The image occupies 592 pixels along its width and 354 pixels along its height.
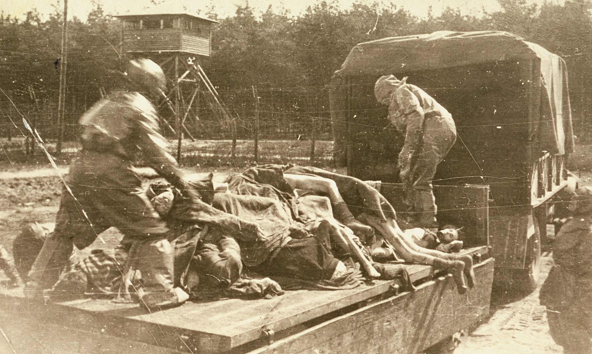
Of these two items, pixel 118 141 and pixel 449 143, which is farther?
pixel 449 143

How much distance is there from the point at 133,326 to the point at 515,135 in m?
4.66

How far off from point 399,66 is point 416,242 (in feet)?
7.94

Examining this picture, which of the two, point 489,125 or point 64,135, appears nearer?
point 64,135

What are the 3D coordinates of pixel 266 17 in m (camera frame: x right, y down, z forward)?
(-0.22, -1.22, 4.75)

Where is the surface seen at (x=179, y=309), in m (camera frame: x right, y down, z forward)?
(-0.60, 0.69, 3.21)

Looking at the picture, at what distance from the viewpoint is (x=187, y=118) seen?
395 cm

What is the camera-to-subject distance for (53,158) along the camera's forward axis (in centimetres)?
320

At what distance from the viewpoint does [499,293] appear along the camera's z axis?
264 inches

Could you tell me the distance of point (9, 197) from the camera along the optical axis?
3057 millimetres

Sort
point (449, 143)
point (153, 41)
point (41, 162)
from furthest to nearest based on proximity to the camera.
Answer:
1. point (449, 143)
2. point (153, 41)
3. point (41, 162)

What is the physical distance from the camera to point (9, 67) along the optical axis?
3.06 meters

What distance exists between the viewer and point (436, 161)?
5856 mm

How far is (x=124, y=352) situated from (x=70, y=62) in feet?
5.02

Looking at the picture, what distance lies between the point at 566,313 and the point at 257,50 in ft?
11.1

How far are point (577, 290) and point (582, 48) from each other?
235 cm

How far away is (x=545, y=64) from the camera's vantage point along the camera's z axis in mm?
6351

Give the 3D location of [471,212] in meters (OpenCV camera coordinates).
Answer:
(1.61, 0.33, 5.73)

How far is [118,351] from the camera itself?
302cm

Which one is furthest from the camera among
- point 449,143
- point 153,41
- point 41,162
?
point 449,143

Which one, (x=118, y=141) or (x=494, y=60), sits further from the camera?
(x=494, y=60)

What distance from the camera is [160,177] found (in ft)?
11.5

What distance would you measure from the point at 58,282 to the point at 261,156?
2378mm
